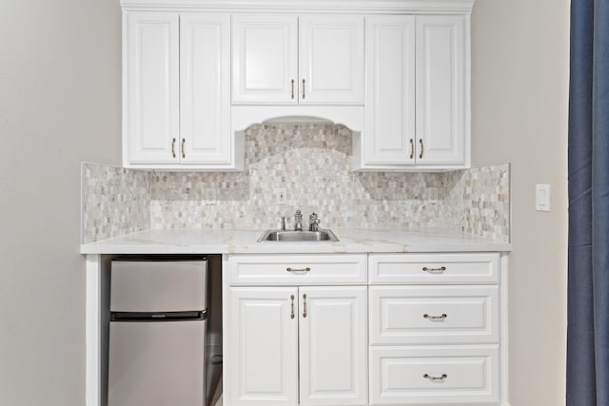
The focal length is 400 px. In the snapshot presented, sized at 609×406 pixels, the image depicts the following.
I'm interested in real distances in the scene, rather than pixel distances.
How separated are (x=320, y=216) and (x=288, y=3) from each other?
1331 mm

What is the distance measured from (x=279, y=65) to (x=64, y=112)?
1156 mm

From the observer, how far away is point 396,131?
2.38 meters

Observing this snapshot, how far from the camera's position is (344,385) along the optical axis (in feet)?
6.57

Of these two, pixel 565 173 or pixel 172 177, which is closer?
pixel 565 173

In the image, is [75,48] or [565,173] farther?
[75,48]

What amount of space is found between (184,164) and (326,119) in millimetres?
887

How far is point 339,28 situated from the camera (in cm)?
236

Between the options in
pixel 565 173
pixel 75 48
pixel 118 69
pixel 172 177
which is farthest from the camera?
pixel 172 177

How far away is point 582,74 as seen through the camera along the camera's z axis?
1.31 metres

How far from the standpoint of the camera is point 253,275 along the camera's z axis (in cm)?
199

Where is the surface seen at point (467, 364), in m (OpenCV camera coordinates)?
(0.82, 0.82, 2.03)

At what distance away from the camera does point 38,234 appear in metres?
1.58

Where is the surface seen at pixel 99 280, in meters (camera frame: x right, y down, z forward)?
(-1.01, 0.38, 1.98)

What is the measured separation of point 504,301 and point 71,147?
2208mm

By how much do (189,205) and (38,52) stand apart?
1.34 m

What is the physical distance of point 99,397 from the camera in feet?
6.49

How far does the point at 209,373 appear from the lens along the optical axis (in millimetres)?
2086

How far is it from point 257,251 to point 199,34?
4.34 ft

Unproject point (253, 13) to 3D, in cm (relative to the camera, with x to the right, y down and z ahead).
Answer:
(-30, -110, 234)

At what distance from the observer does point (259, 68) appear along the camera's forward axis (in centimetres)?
235

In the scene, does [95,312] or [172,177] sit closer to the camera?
[95,312]

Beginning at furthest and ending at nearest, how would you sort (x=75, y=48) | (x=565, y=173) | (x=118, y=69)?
(x=118, y=69), (x=75, y=48), (x=565, y=173)
